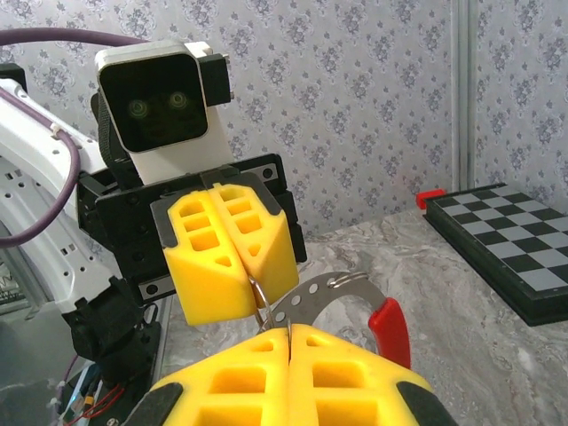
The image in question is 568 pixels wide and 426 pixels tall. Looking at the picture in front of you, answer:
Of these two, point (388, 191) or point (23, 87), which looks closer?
point (23, 87)

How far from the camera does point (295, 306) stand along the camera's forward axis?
12.6 cm

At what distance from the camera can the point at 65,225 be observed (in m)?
0.43

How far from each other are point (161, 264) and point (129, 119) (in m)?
0.08

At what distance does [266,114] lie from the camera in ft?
2.38

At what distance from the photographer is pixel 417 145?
823 mm

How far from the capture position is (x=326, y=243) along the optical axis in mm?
744

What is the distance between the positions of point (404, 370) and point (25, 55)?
2.596 ft

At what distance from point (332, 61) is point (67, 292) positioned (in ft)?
2.05

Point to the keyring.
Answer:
[319,288]

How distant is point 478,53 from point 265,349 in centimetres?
85.9

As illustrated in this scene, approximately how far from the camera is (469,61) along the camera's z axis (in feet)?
2.46

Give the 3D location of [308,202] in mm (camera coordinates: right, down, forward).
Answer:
(54, -25, 814)

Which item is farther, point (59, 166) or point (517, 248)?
point (517, 248)

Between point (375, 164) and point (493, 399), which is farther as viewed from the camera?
point (375, 164)

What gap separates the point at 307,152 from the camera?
2.531ft

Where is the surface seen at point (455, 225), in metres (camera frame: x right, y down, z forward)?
(0.310, 0.023, 0.627)

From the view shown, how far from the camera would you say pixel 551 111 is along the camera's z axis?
609mm
